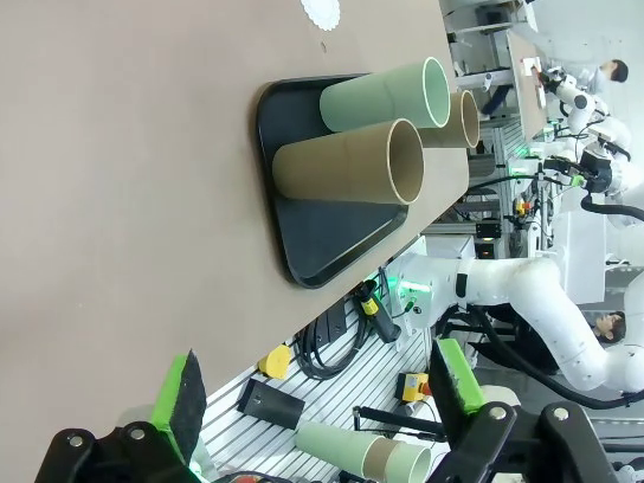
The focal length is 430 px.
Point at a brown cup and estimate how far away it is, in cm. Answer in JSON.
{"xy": [372, 163], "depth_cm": 39.9}
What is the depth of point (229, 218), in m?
0.451
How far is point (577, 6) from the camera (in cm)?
390.5
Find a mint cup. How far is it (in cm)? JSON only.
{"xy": [412, 92], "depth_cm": 47.2}
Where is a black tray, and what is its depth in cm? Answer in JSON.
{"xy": [322, 234], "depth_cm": 57.2}
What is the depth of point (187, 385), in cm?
11.6
